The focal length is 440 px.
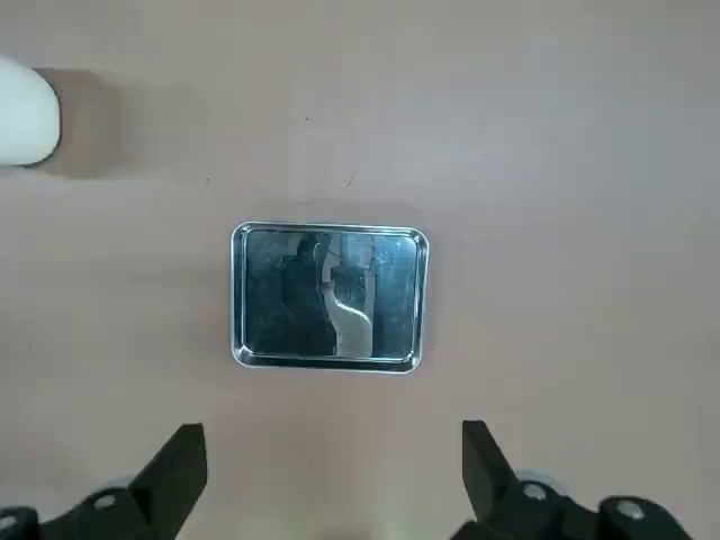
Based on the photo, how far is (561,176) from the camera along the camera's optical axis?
585mm

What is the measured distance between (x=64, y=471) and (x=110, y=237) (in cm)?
36.8

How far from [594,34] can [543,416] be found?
527 millimetres

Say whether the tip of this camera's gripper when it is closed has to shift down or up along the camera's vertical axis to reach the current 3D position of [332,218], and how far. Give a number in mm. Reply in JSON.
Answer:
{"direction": "up", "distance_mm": 127}

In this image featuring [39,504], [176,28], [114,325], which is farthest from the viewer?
[39,504]

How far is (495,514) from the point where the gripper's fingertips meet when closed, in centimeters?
7.3

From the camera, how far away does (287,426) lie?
642 millimetres

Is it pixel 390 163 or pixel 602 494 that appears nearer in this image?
pixel 390 163

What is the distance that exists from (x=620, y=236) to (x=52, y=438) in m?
0.87

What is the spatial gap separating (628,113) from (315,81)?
0.41m

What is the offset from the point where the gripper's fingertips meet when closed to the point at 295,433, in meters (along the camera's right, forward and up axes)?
(-0.089, 0.488, -0.185)

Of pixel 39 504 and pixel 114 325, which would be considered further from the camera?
pixel 39 504

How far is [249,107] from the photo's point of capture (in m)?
0.58

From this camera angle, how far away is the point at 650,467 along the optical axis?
0.65 m

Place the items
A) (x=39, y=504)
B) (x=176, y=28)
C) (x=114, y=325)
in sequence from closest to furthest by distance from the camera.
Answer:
(x=176, y=28), (x=114, y=325), (x=39, y=504)

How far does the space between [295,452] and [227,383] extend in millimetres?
145

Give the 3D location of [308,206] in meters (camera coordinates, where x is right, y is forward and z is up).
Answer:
(-0.072, 0.595, 0.089)

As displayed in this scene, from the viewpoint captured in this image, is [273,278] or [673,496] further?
[673,496]

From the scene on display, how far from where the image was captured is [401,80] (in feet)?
1.87

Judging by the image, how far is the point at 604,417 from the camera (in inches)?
25.00

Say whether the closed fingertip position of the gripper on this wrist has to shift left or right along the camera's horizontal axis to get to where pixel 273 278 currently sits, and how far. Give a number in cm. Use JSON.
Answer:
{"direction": "left", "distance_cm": 11.2}

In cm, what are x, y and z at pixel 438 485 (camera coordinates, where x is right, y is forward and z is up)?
(11.6, 65.4, -32.2)

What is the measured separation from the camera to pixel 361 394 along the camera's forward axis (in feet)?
2.08

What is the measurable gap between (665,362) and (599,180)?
11.11 inches

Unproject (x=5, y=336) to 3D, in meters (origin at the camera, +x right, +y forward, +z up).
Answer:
(-0.514, 0.623, -0.094)

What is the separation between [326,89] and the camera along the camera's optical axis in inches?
22.50

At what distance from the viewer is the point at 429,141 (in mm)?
580
